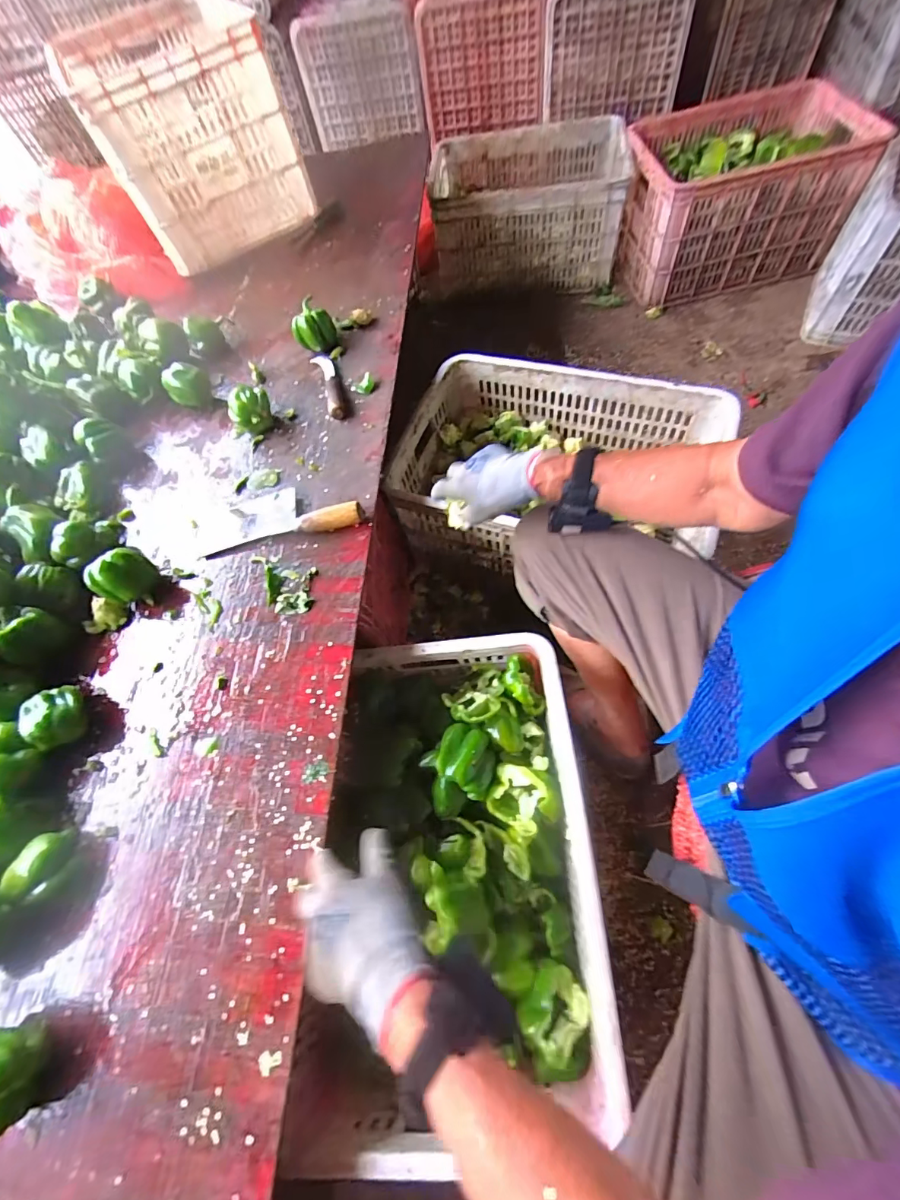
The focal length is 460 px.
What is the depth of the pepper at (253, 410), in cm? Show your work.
Endpoints: (251, 385), (251, 436)
Actual span ≈ 8.3 cm
Span in the image = 436 - 385 = 51 px
Depth = focal length × actual span / span in the image = 460 × 8.3 / 51 = 74.9 cm
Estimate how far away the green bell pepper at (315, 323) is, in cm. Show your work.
Endpoints: (295, 314), (339, 348)
Actual span ≈ 9.7 cm
Span in the image = √((339 - 295)² + (348 - 314)²) = 56 px
Depth = focal length × actual span / span in the image = 460 × 9.7 / 56 = 79.7 cm
